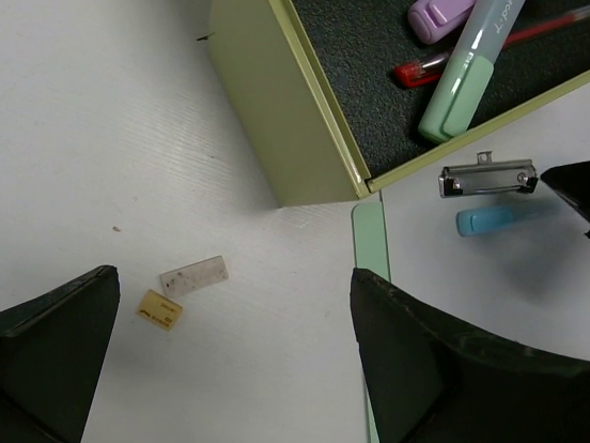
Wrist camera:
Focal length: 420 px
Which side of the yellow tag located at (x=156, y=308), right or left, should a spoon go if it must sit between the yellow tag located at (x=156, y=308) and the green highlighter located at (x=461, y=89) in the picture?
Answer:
Right
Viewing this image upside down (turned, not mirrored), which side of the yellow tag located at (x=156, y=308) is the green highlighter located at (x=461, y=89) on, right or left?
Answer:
Left
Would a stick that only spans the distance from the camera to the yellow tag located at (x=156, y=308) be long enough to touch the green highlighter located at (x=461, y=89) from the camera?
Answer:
Yes
